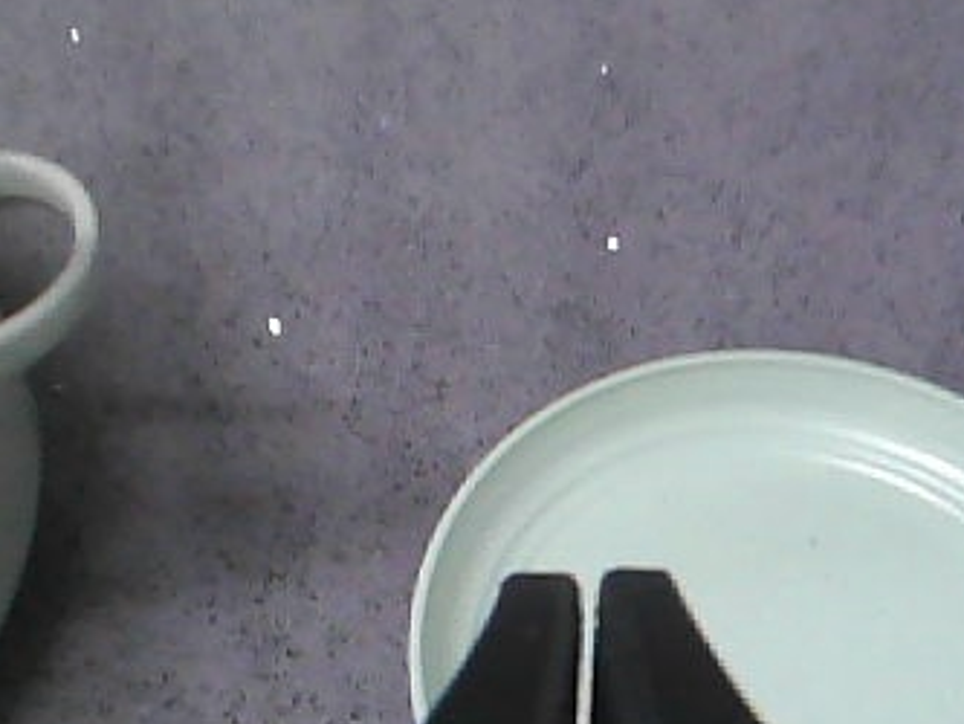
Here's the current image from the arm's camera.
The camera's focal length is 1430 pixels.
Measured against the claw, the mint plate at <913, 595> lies right.
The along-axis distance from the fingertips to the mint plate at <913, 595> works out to 0.24 m.
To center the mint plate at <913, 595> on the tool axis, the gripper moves 0.09 m right and 0.14 m down.
